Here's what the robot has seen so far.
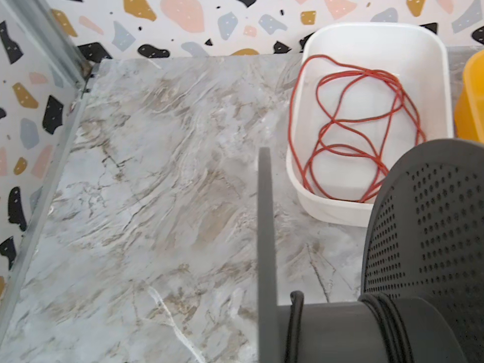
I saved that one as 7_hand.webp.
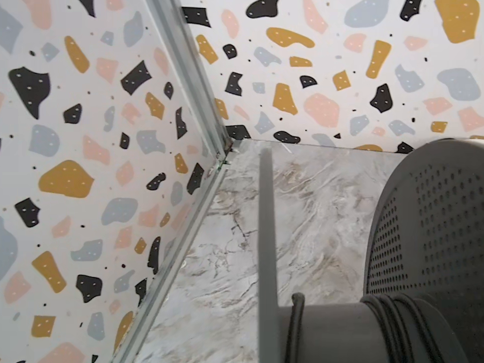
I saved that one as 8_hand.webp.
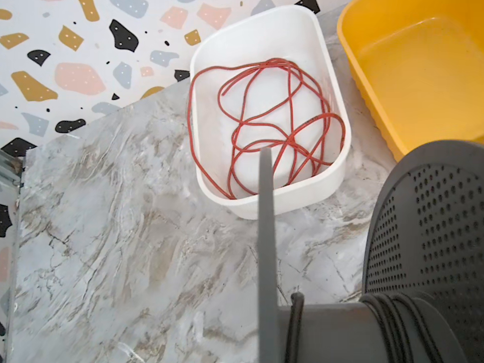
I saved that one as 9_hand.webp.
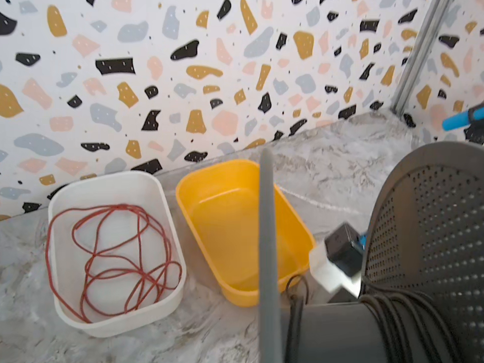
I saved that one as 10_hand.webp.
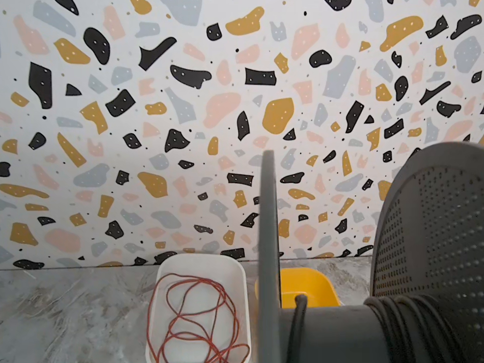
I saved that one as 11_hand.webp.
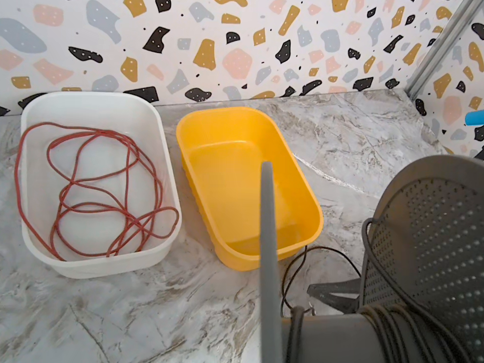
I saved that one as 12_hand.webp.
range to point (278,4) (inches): 23.0
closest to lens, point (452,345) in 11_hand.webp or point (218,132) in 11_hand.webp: point (452,345) in 11_hand.webp
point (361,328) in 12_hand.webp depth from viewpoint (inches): 4.5
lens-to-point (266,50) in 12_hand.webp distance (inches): 25.3
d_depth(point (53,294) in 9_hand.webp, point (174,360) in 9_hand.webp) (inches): 4.0
